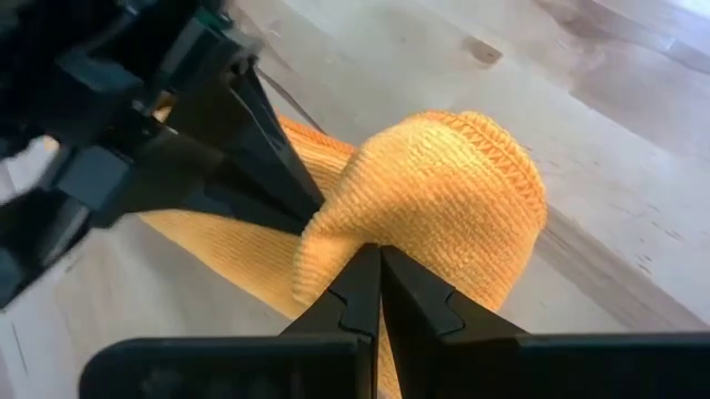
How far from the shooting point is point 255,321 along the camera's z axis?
17.1 centimetres

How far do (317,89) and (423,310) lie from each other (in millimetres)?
160

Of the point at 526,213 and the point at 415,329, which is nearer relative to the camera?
the point at 415,329

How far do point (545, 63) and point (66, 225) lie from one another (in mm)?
207

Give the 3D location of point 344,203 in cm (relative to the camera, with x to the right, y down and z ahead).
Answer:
(-0.3, 0.1, 10.3)

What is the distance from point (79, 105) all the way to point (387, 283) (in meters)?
0.09

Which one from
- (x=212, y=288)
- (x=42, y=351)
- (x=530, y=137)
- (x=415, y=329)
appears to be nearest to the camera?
(x=415, y=329)

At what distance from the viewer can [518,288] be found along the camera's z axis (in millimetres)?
142

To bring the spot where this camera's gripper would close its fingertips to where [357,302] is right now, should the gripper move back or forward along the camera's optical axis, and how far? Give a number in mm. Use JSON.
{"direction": "back", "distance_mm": 40}

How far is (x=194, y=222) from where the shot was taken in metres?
0.16

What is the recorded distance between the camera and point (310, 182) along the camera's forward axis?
0.451 ft

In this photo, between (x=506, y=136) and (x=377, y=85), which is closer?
(x=506, y=136)

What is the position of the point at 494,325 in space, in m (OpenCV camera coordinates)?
(0.023, 0.021, 0.060)

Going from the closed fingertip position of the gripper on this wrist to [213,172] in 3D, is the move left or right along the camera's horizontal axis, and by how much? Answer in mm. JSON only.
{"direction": "left", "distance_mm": 60}

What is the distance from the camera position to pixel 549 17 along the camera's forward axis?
0.17 m

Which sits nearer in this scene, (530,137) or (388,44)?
(530,137)

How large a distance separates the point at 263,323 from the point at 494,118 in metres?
0.14

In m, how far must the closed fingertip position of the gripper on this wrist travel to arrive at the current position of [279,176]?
0.05

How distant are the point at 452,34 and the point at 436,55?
1.4 cm

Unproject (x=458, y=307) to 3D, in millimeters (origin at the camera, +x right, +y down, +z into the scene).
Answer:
(19, 20, 66)

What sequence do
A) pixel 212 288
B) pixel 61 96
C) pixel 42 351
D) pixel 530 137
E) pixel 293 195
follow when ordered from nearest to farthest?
pixel 61 96 → pixel 293 195 → pixel 530 137 → pixel 212 288 → pixel 42 351

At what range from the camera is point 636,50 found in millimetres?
155

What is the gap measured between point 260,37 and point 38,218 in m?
0.16

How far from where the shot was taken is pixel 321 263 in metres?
0.10

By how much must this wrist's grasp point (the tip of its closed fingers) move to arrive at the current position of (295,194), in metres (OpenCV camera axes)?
(-0.032, -0.021, 0.022)

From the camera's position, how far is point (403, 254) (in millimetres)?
96

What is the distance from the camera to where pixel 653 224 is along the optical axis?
5.31 inches
